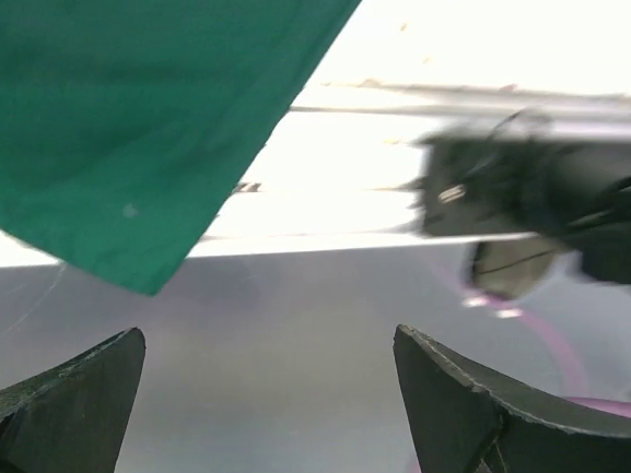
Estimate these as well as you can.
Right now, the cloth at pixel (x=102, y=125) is 15.3 cm from the gripper tips.
